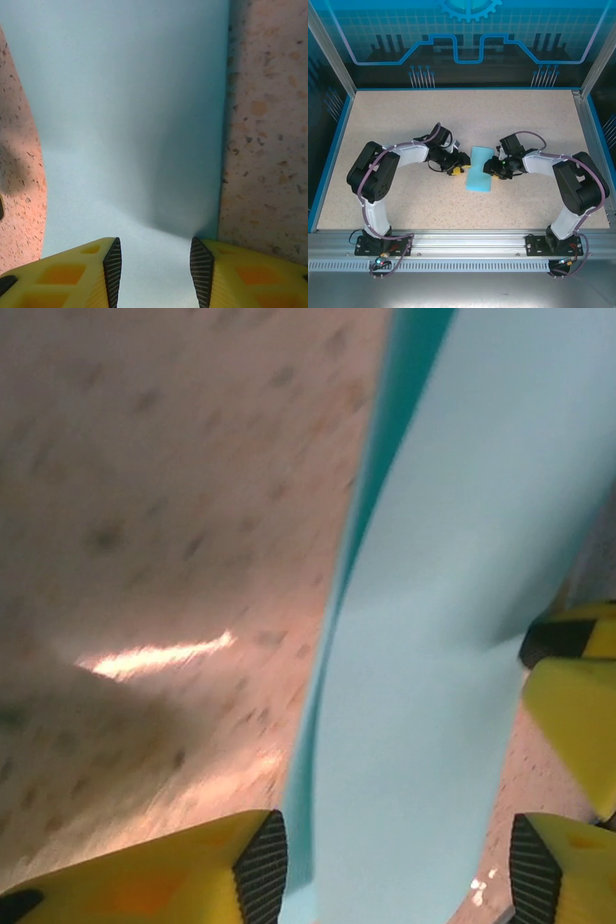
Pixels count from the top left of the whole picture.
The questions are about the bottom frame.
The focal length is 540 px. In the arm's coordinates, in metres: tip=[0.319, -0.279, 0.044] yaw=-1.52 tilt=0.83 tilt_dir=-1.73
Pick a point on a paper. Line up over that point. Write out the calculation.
Paper: at (500, 517)
Going straight down, the gripper lands at: (282, 740)
Gap right in the picture ≈ 0.070 m
Gap up in the picture ≈ 0.027 m
Picture right, in the arm's axes = (cos(yaw), sin(yaw)) = (cos(-1.52), sin(-1.52)) = (0.051, -0.999)
Picture up, in the arm's axes = (-sin(yaw), cos(yaw)) = (0.999, 0.051)
Move = gap right × picture right + gap up × picture up = 0.070 × (0.051, -0.999) + 0.027 × (0.999, 0.051) = (0.031, -0.069) m
Goal = tip + move = (0.319, -0.279) + (0.031, -0.069) = (0.350, -0.348) m
Length of the move = √(0.031² + (-0.069)²) = 0.076 m
Lined up to begin with (within 0.02 m)? 0.076 ≥ 0.02, so no
